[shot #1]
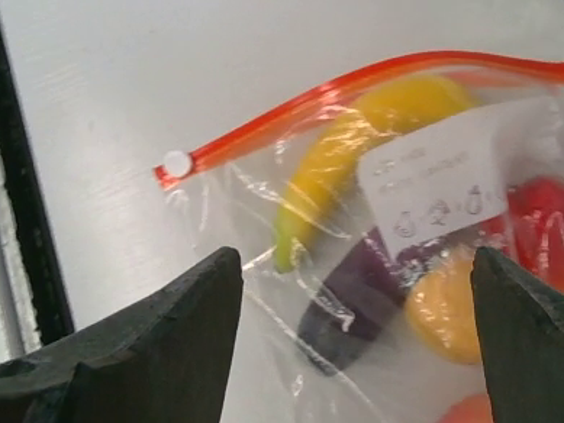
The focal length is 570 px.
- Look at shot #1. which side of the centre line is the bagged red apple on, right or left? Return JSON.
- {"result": "right"}
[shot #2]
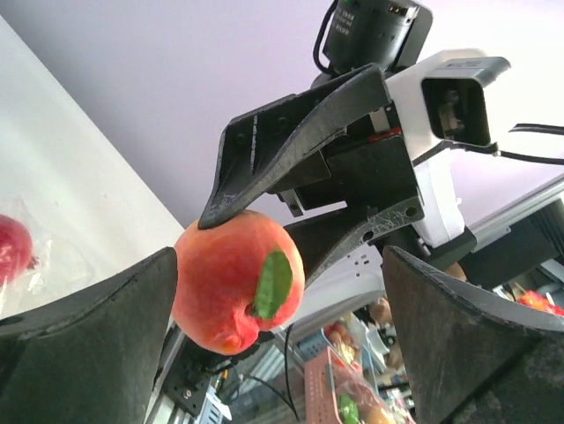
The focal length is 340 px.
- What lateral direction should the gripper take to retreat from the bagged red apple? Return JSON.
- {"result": "right"}
